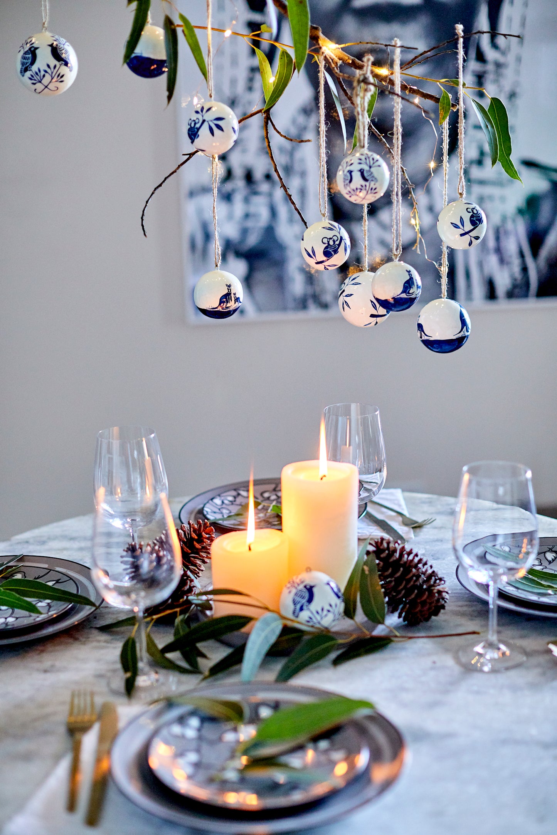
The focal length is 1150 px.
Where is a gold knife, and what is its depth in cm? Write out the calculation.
Position in the image: (102, 761)
Edges: (92, 825), (110, 701)
Apparent span = √((110 − 92)² + (825 − 701)²) = 125 px
Actual span ≈ 11.0 cm
Distance = focal length × actual span / apparent span = 1150 × 11.0 / 125 = 101.2 cm
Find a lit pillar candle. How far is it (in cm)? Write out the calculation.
Position in the image: (320, 514)
Edges: (322, 422), (340, 588)
Apparent span = √((340 − 322)² + (588 − 422)²) = 167 px
Actual span ≈ 17.3 cm
Distance = focal length × actual span / apparent span = 1150 × 17.3 / 167 = 119.1 cm
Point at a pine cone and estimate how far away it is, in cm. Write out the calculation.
Position in the image: (408, 582)
Edges: (377, 539), (433, 616)
Apparent span = √((433 − 377)² + (616 − 539)²) = 95 px
Actual span ≈ 10.2 cm
Distance = focal length × actual span / apparent span = 1150 × 10.2 / 95 = 123.5 cm
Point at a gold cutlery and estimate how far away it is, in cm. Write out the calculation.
Position in the image: (77, 731)
Edges: (70, 811), (83, 690)
Apparent span = √((83 − 70)² + (811 − 690)²) = 122 px
Actual span ≈ 11.3 cm
Distance = focal length × actual span / apparent span = 1150 × 11.3 / 122 = 106.5 cm
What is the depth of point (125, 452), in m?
1.318
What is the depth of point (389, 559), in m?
1.239
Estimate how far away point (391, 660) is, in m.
1.162
